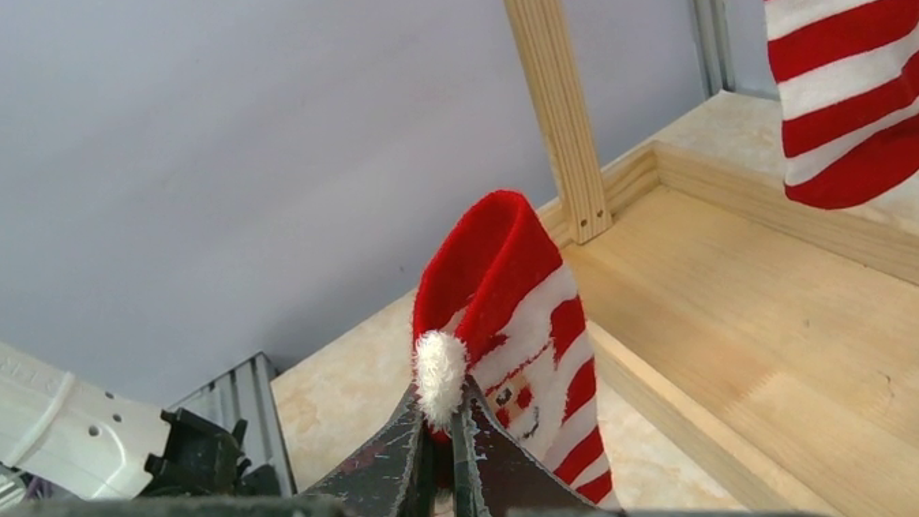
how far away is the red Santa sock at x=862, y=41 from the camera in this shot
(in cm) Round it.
Roughly 21 cm

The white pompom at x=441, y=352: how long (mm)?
Roughly 19 mm

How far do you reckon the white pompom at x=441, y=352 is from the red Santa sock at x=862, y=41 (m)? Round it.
Roughly 0.20 m

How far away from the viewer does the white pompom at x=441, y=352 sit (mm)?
Roughly 115 mm

